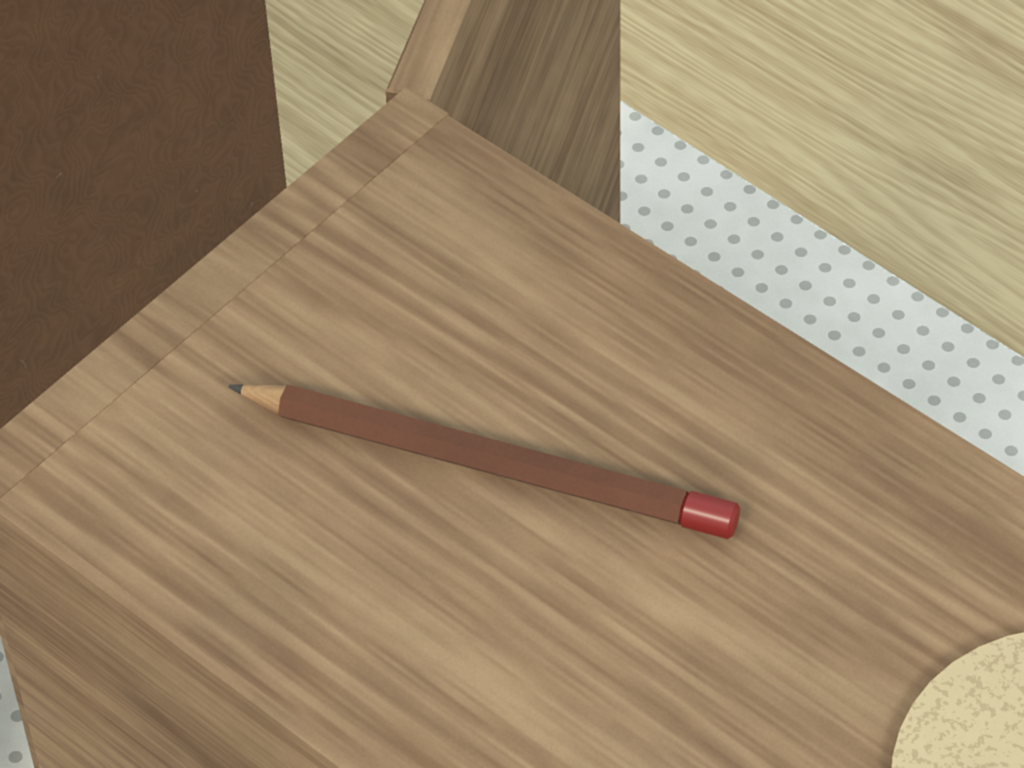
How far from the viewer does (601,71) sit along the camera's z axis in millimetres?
1277

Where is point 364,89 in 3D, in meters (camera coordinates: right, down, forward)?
(-0.102, -0.204, 2.341)

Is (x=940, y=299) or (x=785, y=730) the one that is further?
(x=940, y=299)

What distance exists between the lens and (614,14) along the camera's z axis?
1.28 m

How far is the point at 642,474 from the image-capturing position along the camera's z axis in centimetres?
92.8

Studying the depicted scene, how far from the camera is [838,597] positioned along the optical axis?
901mm

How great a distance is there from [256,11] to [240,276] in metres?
0.67

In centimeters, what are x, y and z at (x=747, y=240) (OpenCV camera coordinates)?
(9.7, -5.9, 138.6)

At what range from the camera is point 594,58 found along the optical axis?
1.26m

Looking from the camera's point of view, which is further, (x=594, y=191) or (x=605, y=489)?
(x=594, y=191)

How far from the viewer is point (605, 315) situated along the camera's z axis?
37.92 inches

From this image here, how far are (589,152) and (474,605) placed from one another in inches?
16.33

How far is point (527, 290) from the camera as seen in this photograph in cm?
97.0

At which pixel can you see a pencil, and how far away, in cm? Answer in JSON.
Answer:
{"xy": [499, 458], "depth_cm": 92.1}

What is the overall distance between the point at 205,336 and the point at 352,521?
79 millimetres

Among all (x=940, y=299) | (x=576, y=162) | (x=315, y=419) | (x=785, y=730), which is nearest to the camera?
(x=785, y=730)

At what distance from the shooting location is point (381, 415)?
93.1 cm

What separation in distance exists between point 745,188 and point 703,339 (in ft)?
1.49
